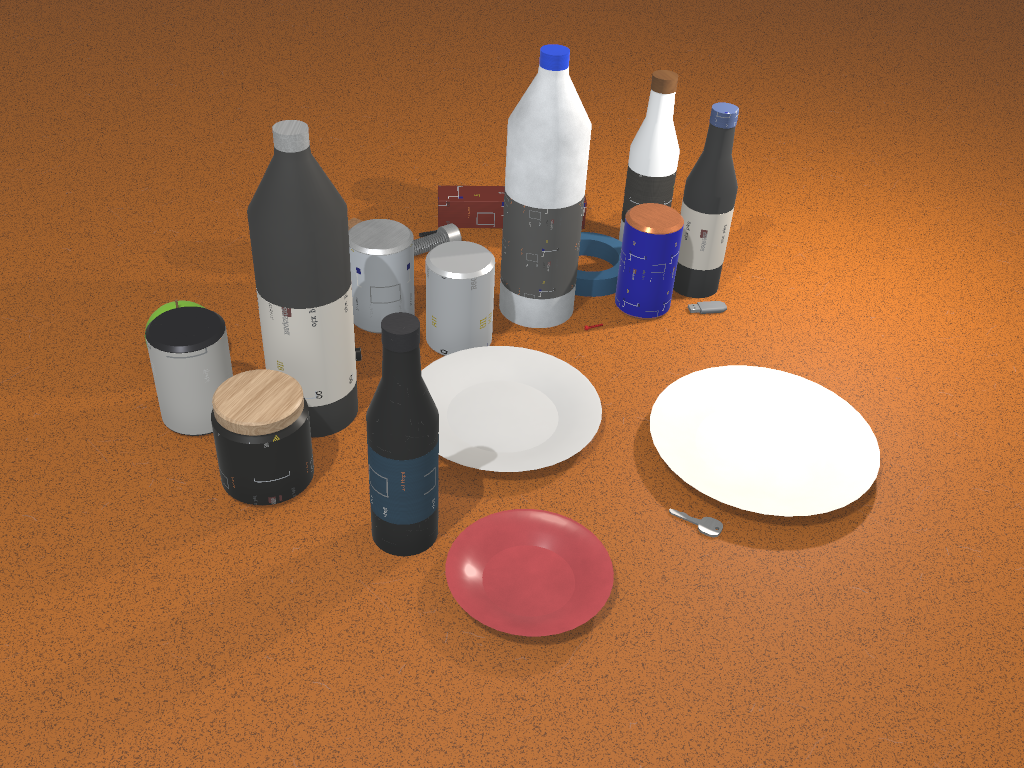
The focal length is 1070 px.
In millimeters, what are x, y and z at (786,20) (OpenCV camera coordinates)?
(536, -710, 2085)

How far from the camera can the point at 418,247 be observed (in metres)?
1.318

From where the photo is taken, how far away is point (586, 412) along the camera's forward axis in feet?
3.582

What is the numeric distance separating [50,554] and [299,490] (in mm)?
219

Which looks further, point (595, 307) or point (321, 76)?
point (321, 76)

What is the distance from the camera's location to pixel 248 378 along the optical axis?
971 millimetres

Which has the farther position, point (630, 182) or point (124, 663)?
point (630, 182)

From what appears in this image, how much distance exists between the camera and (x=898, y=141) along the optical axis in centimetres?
167.3

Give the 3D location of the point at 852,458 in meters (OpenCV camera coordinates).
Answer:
(0.337, 0.074, 1.058)

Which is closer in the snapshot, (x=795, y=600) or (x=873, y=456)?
(x=795, y=600)

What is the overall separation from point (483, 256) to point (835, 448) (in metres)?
0.414

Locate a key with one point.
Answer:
(703, 524)

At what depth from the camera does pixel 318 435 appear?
1.063m

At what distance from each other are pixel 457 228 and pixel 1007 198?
810mm

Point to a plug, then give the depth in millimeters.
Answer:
(707, 307), 1267 millimeters

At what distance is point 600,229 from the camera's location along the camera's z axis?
55.67 inches

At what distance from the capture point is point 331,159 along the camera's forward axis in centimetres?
153.5

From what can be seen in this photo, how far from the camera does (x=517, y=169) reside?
3.676 ft

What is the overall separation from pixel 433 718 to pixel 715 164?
69.3cm
